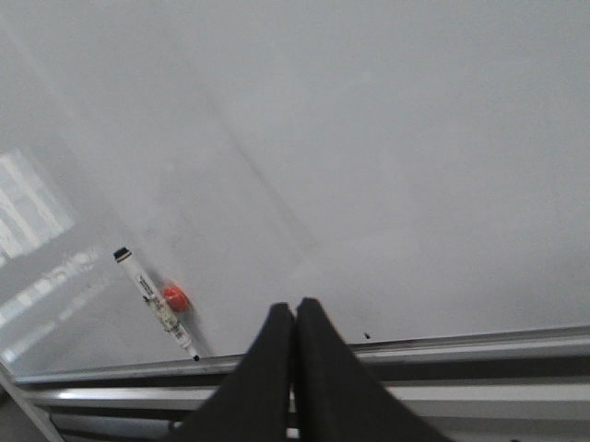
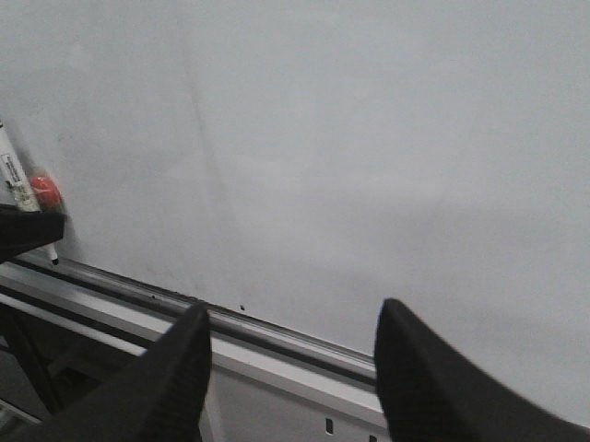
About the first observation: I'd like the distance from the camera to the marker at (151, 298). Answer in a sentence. It's about 0.441 meters away.
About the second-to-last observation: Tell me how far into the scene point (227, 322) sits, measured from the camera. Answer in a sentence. It's roughly 0.445 meters from the lens.
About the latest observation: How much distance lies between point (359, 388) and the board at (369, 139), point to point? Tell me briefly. 0.227 meters
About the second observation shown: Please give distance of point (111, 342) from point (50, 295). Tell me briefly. Looks like 0.080 meters.
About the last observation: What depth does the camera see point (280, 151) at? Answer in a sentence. It's 0.278 meters away.
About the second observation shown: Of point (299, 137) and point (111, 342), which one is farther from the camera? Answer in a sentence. My answer is point (111, 342).
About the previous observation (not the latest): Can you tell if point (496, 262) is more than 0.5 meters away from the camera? No
